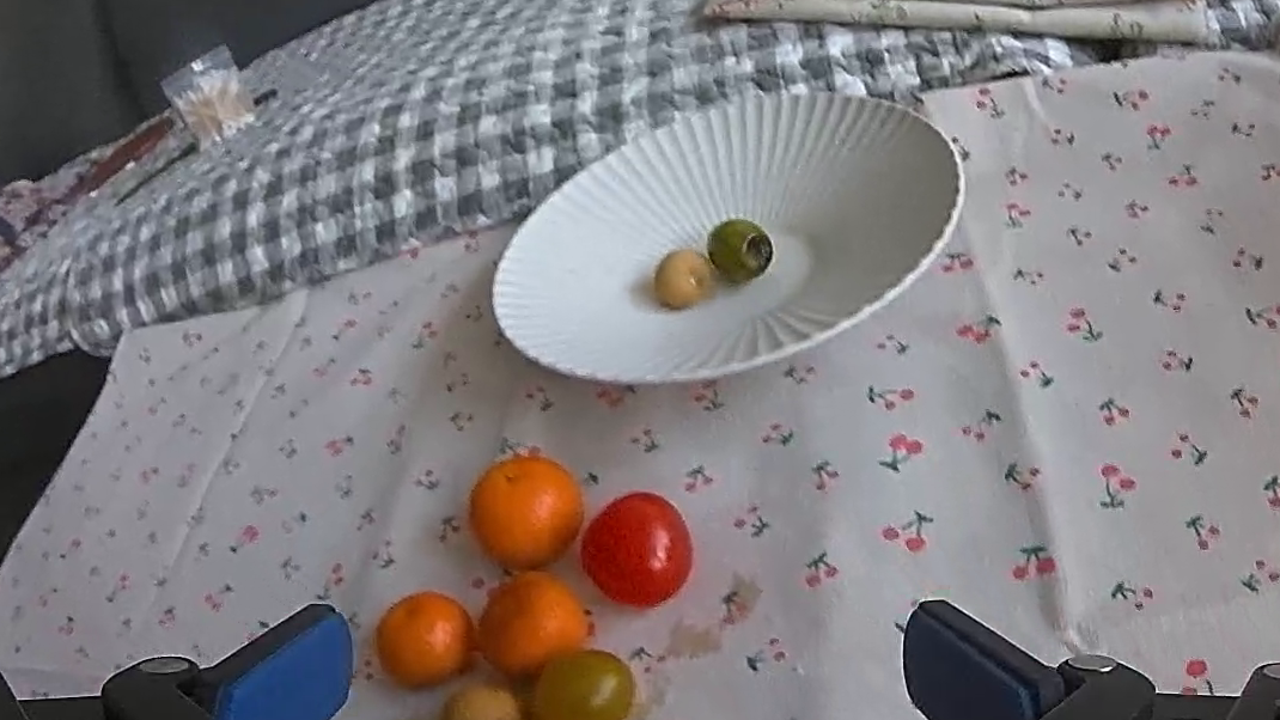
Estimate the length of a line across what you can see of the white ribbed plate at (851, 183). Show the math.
Physical size: about 21.3 cm
Edges: (496, 316), (958, 162)
Apparent size = sqrt((958 - 496)^2 + (316 - 162)^2) = 487 px
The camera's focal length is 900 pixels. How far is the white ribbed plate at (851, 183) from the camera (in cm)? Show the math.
Distance = focal length * physical size / apparent size = 900 * 21.3 / 487 = 39.4 cm
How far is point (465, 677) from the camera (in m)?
0.301
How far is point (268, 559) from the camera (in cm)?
39.4
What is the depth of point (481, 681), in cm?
29.9
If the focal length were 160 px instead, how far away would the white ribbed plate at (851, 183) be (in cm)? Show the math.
Distance = focal length * physical size / apparent size = 160 * 21.3 / 487 = 7.0 cm
